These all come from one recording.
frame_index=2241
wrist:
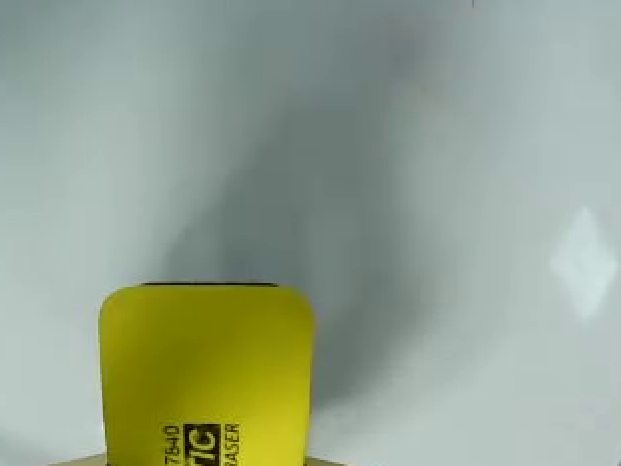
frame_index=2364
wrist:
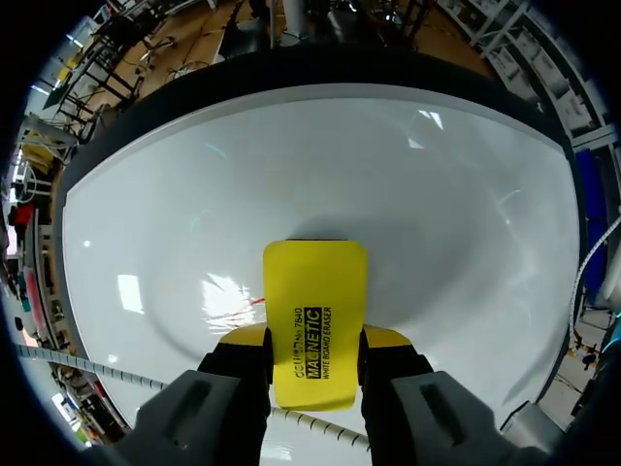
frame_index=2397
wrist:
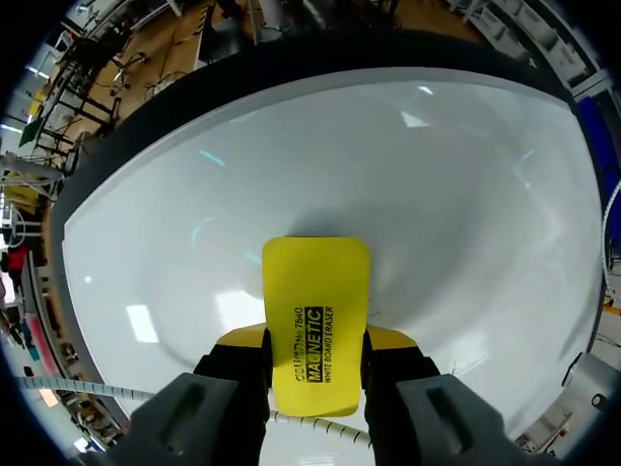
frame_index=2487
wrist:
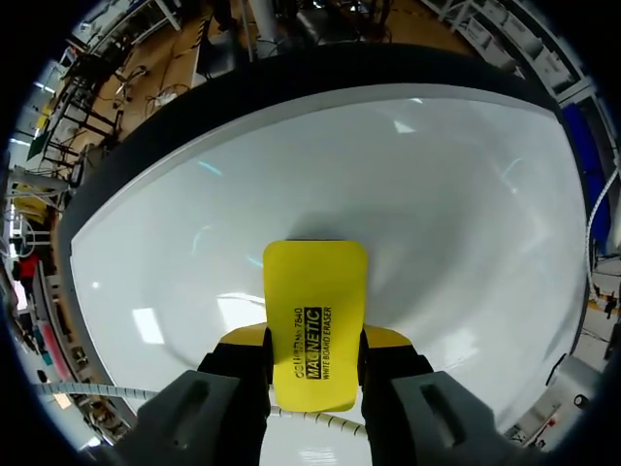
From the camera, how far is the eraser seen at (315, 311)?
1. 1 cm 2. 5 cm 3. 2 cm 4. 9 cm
4. 9 cm
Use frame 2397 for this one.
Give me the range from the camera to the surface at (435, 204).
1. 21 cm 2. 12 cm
2. 12 cm
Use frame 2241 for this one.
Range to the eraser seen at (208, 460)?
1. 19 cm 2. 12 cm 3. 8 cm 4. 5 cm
3. 8 cm
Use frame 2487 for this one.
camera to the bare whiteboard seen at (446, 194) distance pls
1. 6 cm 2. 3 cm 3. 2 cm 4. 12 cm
4. 12 cm
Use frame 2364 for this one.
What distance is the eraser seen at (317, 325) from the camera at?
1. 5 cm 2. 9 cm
2. 9 cm
